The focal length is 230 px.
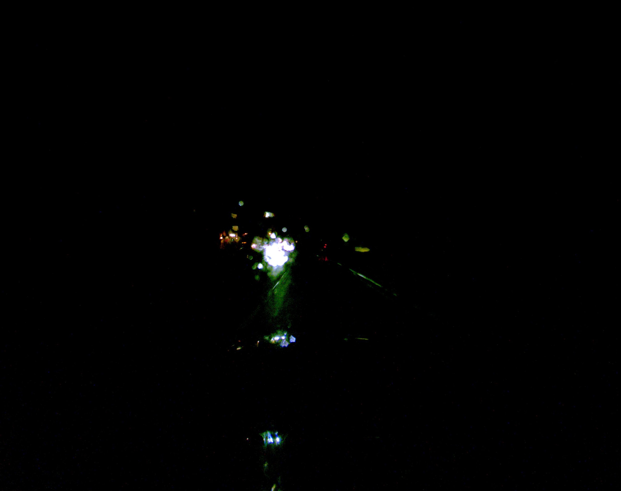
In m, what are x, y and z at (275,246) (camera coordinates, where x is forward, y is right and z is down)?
(60.46, -10.28, 0.67)

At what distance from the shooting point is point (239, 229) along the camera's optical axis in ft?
227

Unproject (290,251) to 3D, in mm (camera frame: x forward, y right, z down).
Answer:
(77178, -8131, 2255)

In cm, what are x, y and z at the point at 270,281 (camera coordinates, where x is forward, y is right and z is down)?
(1025, -196, 161)

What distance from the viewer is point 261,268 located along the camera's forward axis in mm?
16771

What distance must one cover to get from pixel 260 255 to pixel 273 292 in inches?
1011

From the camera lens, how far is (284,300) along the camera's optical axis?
6958 mm

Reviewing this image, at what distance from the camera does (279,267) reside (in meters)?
17.4

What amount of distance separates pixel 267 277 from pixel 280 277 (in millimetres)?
648

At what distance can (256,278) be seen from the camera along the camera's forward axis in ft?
36.6

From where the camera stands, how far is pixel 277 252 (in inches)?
2373

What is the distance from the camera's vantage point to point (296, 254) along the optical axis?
77.4 m

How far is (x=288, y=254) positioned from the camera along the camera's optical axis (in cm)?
7704

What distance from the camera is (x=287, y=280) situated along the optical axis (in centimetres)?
1057
